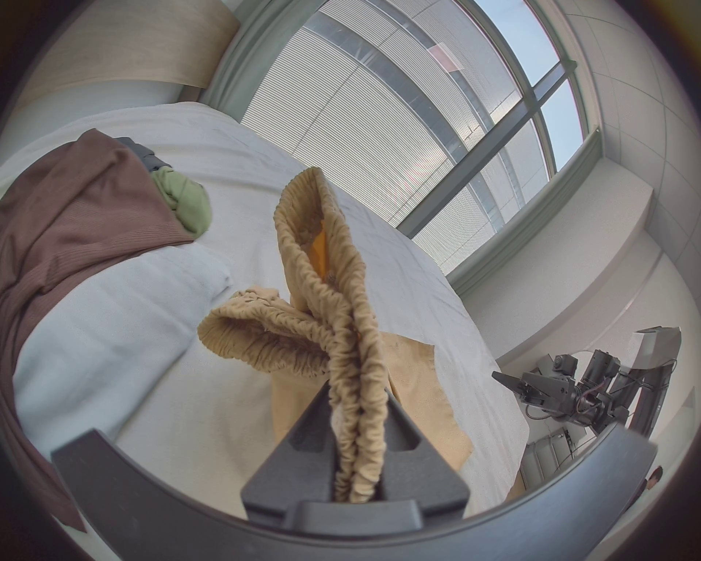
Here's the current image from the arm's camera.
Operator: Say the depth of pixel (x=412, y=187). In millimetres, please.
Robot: 1247
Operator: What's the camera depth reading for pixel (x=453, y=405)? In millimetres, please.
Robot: 331
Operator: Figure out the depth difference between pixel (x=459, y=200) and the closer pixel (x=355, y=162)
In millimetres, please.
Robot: 200
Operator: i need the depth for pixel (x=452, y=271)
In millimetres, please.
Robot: 1678
